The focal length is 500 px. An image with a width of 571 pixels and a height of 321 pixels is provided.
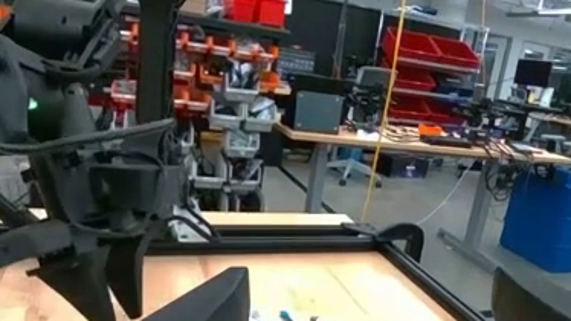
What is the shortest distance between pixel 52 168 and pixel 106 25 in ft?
0.427

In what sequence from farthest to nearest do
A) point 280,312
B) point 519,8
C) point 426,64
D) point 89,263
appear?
1. point 519,8
2. point 426,64
3. point 280,312
4. point 89,263

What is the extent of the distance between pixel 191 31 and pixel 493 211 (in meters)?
2.817

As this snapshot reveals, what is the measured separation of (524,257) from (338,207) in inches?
53.84

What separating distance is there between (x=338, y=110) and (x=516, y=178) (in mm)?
1634

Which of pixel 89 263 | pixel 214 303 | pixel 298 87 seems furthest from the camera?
pixel 298 87

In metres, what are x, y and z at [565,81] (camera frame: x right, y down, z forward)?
(3.185, -0.897, 5.427)

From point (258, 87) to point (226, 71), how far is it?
0.162 m

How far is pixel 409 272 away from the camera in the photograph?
0.729 meters

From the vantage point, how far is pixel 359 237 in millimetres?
824

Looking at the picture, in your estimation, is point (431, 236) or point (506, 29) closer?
point (431, 236)

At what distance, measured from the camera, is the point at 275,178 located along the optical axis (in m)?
4.247

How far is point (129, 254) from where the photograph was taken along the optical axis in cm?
43.5

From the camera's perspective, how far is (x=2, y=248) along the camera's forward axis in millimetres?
334

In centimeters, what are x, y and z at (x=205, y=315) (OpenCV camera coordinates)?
(-1.3, 2.5, 7.8)

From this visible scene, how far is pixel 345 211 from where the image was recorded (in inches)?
140.79

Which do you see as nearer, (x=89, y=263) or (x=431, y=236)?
(x=89, y=263)

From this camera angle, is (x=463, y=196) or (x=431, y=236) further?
(x=463, y=196)

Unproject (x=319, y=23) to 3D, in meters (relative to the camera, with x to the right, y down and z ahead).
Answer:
(0.378, -1.446, 5.363)

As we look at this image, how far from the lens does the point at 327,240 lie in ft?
2.587

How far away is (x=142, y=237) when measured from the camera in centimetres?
43.7

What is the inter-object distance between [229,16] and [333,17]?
3.302 m

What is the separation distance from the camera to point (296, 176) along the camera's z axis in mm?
4344
